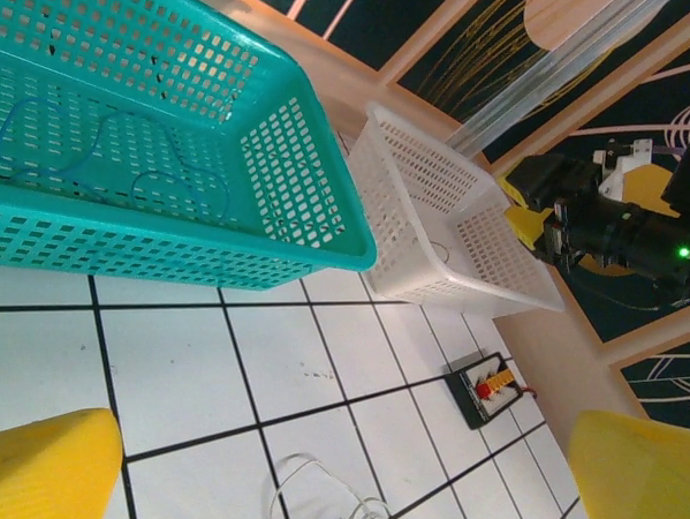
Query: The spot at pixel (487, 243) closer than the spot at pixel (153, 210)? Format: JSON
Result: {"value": false}
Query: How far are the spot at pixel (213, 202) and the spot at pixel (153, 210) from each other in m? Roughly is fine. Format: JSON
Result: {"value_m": 0.07}
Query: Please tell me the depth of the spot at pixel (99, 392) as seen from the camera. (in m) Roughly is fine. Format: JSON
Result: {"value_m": 0.27}
